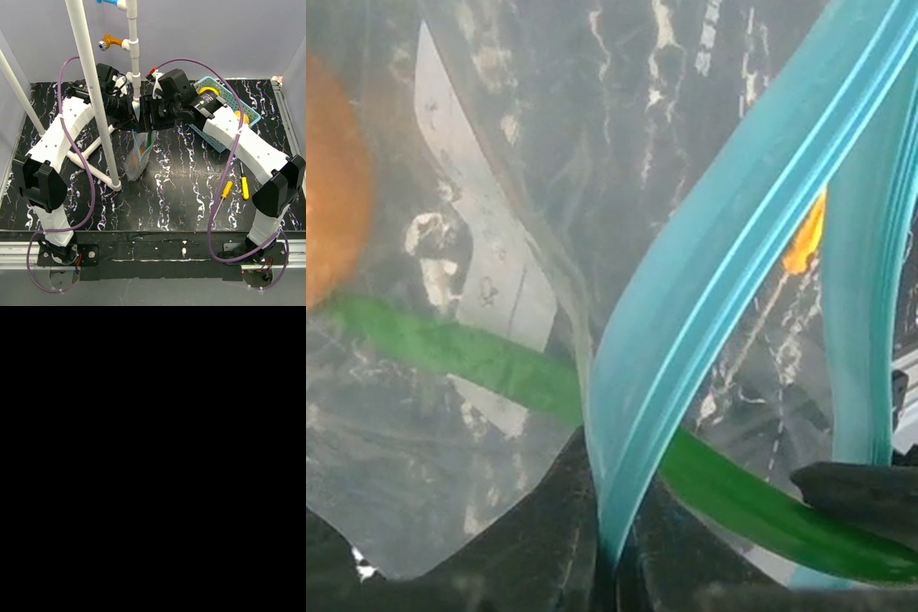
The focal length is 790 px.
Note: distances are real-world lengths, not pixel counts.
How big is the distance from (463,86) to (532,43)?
0.123ft

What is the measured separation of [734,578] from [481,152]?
11.85 inches

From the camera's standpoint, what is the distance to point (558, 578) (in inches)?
3.05

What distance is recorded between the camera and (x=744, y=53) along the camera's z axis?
374mm

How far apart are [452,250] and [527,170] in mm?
51

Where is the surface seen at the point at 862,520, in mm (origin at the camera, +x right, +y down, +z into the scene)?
(48, 41, 147)

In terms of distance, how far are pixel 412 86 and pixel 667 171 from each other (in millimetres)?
125

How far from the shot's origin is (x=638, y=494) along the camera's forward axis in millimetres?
102

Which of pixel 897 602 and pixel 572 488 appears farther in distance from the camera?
pixel 572 488

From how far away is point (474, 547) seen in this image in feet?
0.289

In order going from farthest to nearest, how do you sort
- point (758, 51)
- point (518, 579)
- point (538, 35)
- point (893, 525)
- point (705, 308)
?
point (758, 51) > point (538, 35) > point (893, 525) > point (705, 308) > point (518, 579)

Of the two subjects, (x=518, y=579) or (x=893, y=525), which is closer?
(x=518, y=579)

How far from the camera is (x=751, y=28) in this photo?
372mm

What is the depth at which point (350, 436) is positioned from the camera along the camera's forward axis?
371mm

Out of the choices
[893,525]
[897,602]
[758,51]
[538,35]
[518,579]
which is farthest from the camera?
[758,51]

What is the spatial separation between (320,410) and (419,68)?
157 mm

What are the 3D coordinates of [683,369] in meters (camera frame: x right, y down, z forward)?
(0.009, 0.008, 0.099)

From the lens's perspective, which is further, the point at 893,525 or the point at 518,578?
the point at 893,525

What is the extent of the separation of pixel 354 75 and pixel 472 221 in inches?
3.33

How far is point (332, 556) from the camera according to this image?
40.0cm

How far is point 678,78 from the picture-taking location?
377mm

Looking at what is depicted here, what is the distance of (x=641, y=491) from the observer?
0.101 meters

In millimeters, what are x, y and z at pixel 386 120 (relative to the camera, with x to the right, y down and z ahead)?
(-90, -74, 322)
